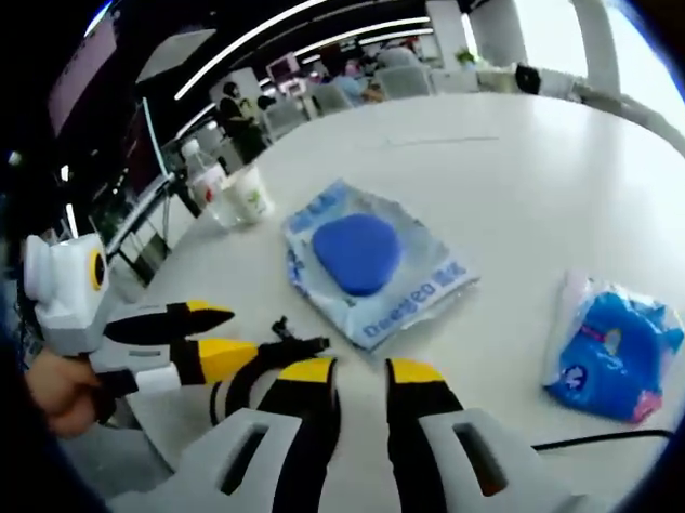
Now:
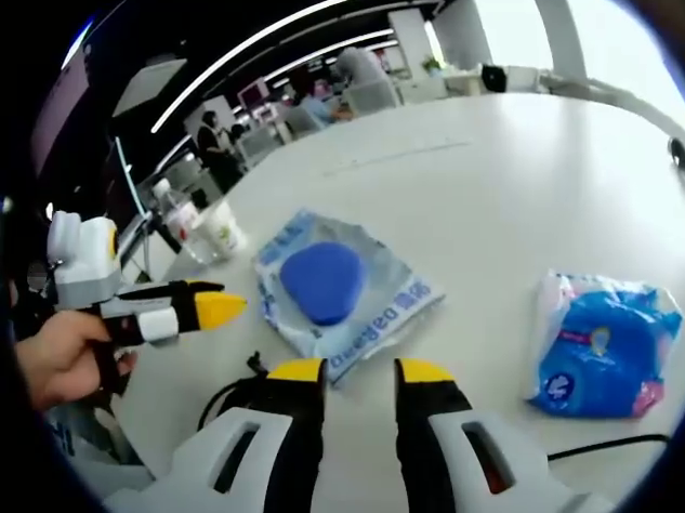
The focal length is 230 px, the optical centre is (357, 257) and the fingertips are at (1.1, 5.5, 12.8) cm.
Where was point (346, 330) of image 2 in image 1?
[382, 302]
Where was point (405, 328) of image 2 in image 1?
[442, 304]
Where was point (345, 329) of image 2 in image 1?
[381, 301]
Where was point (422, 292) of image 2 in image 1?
[458, 272]
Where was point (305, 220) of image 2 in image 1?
[340, 191]
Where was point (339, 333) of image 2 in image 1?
[374, 304]
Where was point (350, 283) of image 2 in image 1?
[386, 256]
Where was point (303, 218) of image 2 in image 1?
[338, 189]
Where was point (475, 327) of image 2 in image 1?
[505, 311]
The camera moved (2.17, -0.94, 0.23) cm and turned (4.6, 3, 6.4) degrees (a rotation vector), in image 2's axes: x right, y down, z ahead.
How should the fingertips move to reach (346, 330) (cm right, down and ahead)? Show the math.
Same point in image 1: (382, 302)
Lens distortion: small
With the camera's turn undone = (382, 302) rotated by (-4.6, -3, -6.4) degrees = (376, 319)
Disparity in x = 376 - 346 = 30 px
Pixels from centre = 376 - 357 = 19 px
Depth = (focal length · move right - pixels from centre · move ahead) / disparity = (230 · 2.17 - 19 · 0.23) / 30 = (499.1 - 4.37) / 30 = 494.73 / 30 = 16.5 cm
Right of the camera ≈ -0.8 cm
Down from the camera ≈ 5.4 cm
Offset = (right, down, depth) - fingertips = (-0.8, 5.4, 16.5) - (1.1, 5.5, 12.8) = (-1.9, -0.1, 3.7) cm
Is that point where the fingertips would close? no
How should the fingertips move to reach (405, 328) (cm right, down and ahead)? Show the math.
Same point in image 1: (442, 304)
Lens distortion: too large to triangulate
Depth by eye ≈ 14.1 cm
Right of the camera ≈ 3.1 cm
Down from the camera ≈ 4.5 cm
Offset = (right, down, depth) - fingertips = (3.1, 4.5, 14.1) - (1.1, 5.5, 12.8) = (2.0, -1.0, 1.3) cm
Is that point where the fingertips would close? maybe
